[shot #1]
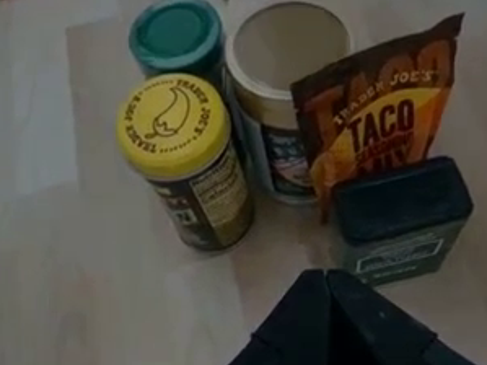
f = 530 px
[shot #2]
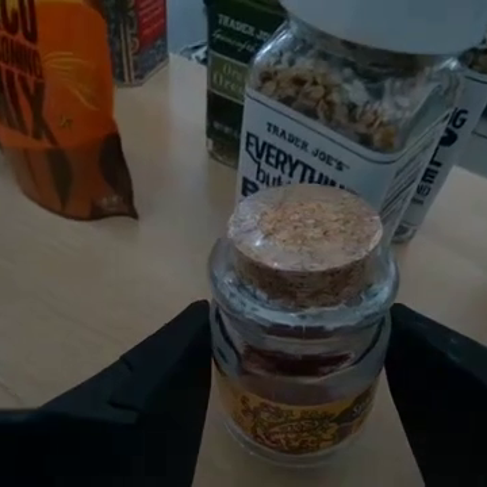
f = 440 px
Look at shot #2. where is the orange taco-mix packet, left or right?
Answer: left
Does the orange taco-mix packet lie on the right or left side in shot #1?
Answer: right
